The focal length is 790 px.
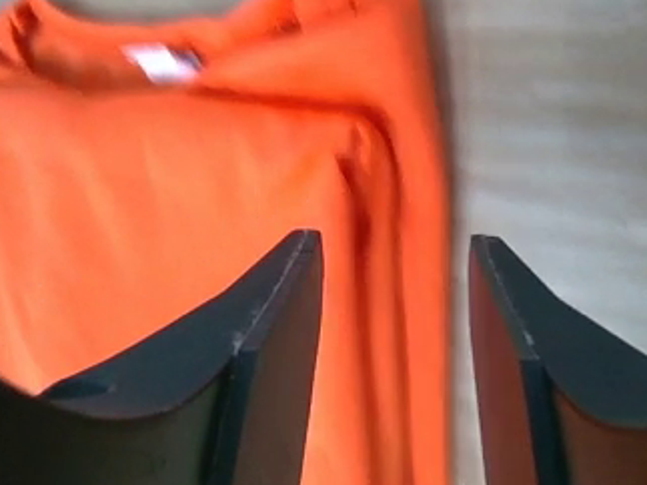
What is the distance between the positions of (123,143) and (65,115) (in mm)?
30

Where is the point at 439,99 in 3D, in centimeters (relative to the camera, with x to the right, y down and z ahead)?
(2.8, -3.5, 18.8)

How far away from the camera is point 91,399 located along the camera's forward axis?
7.1 centimetres

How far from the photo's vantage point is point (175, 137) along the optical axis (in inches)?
8.91

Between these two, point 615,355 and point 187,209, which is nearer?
point 615,355

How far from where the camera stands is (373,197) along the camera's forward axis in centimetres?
18.8

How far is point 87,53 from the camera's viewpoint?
0.892ft

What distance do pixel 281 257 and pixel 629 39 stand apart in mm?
85

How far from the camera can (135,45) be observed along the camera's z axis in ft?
0.83

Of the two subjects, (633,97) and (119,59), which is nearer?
(633,97)

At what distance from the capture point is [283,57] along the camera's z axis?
19.7cm

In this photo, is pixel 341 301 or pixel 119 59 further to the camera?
pixel 119 59

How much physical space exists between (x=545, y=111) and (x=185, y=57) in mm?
115

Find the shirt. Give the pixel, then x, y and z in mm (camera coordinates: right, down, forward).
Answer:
[143, 215], at (-54, -9, 246)

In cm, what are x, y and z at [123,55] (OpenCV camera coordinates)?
(-6.5, -6.1, 25.9)

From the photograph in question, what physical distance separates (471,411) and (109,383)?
14.4cm

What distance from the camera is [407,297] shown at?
195 millimetres

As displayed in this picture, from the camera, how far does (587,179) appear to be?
167mm
